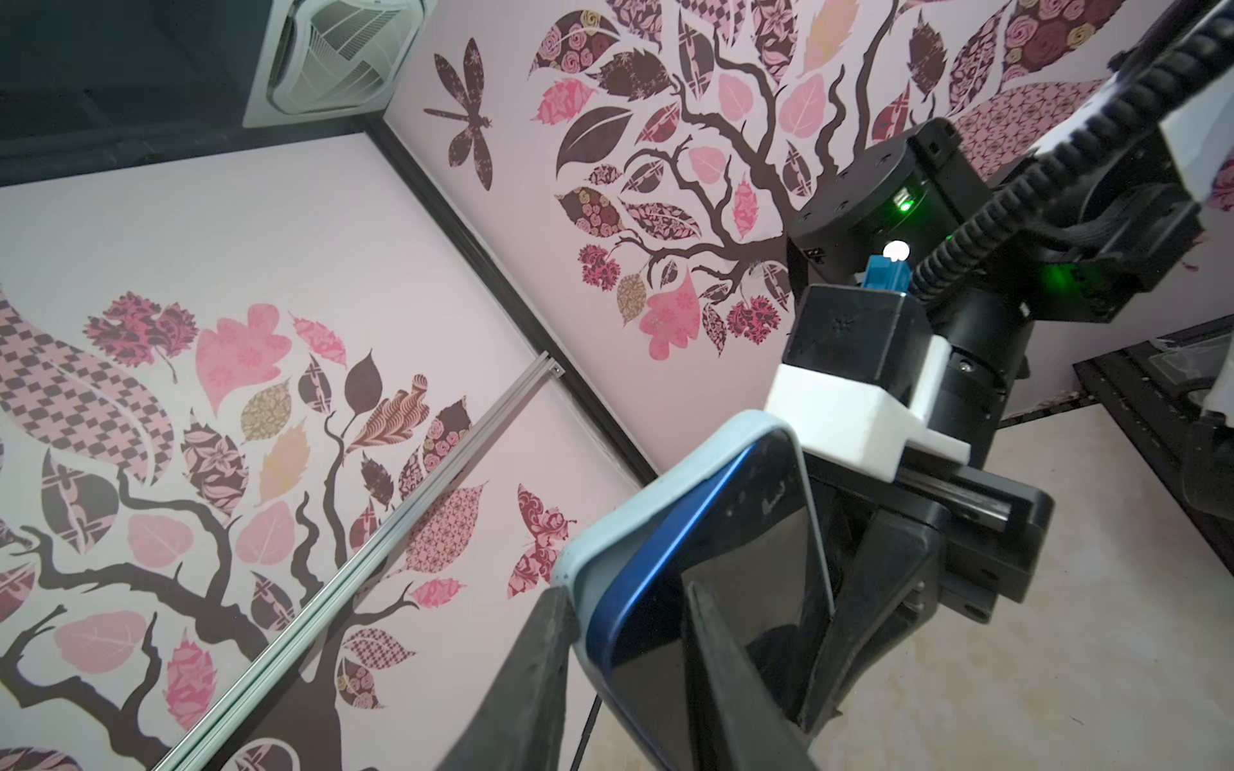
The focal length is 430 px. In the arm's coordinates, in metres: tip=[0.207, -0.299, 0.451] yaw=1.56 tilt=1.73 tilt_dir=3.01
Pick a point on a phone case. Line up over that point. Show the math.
Phone case: at (667, 480)
Spot straight below the gripper: (620, 616)
Error right in the image ≈ 0.022 m
Error up in the image ≈ 0.016 m
Image right, in the arm's axes = (cos(yaw), sin(yaw)) = (cos(1.56), sin(1.56)) = (0.011, 1.000)
Image up, in the arm's axes = (-sin(yaw), cos(yaw)) = (-1.000, 0.011)
Move = error right * image right + error up * image up = 0.022 * (0.011, 1.000) + 0.016 * (-1.000, 0.011) = (-0.016, 0.022) m
Target = tip + move = (0.207, -0.299) + (-0.016, 0.022) = (0.191, -0.277) m
Length of the move = sqrt((-0.016)^2 + 0.022^2) = 0.027 m
Lined up to begin with (within 0.02 m)? 0.027 >= 0.02, so no
